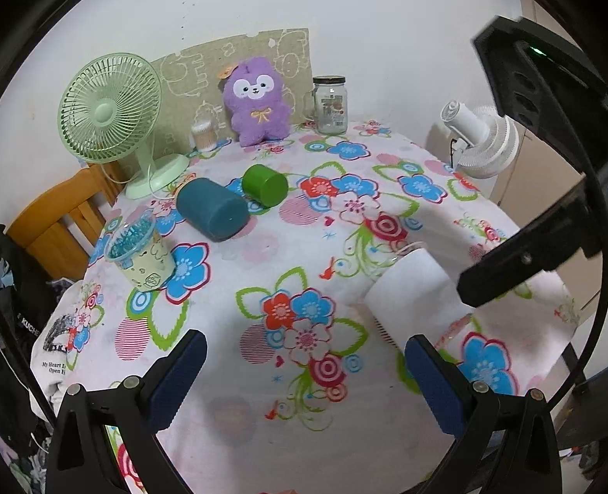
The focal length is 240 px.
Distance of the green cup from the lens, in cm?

29.9cm.

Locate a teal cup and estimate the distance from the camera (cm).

(213, 209), 25.7cm

